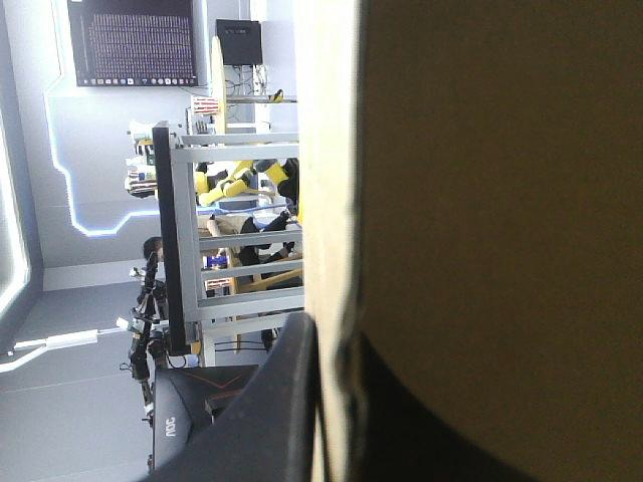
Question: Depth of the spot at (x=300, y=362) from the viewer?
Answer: About 9.1 centimeters

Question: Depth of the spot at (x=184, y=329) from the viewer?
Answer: About 204.1 centimeters

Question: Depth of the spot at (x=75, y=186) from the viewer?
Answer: About 610.6 centimeters

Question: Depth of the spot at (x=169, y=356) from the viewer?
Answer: About 232.4 centimeters

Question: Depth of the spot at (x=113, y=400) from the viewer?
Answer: About 434.7 centimeters

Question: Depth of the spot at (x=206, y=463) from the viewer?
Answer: About 6.2 centimeters

